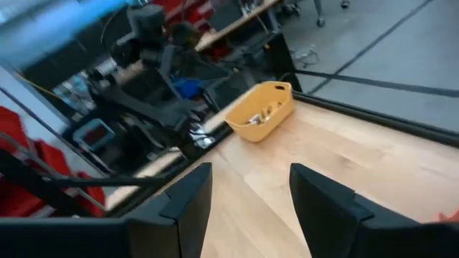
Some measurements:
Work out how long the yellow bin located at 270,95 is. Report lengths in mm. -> Approximately 224 millimetres.
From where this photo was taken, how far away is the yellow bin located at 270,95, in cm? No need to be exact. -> Approximately 77 centimetres.
